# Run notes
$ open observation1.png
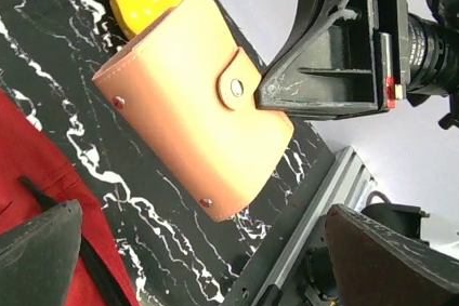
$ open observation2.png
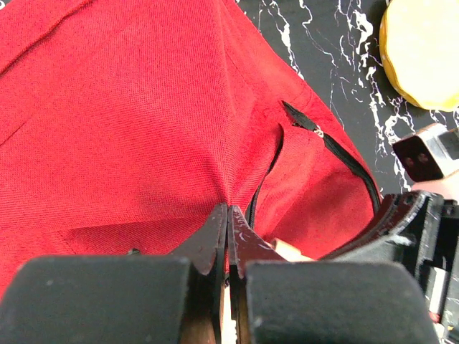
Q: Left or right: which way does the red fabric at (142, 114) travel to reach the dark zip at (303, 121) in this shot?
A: right
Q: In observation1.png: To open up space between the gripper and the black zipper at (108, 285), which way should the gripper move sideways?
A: right
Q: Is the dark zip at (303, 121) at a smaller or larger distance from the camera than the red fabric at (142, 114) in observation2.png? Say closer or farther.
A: farther
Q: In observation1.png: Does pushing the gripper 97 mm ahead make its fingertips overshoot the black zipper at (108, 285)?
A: Yep
